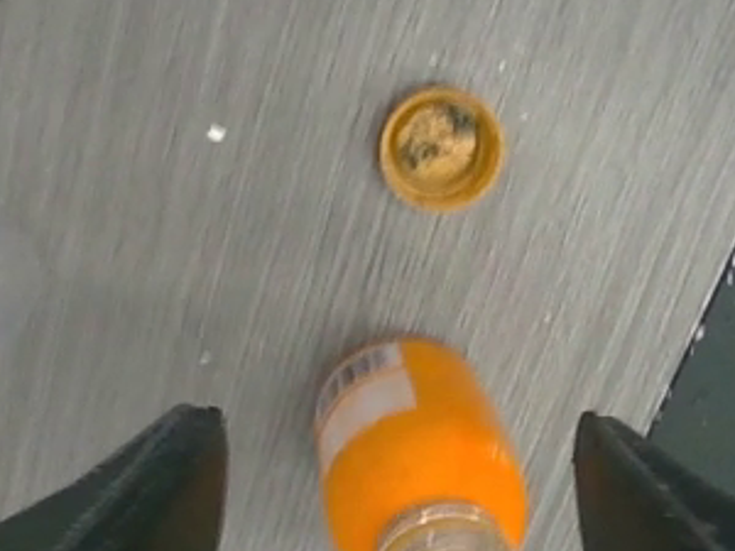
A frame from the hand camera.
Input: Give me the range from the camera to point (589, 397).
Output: 14.4 inches.
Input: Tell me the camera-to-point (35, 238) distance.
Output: 12.8 inches.
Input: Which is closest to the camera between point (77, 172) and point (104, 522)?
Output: Point (104, 522).
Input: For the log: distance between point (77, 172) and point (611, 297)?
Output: 7.6 inches.
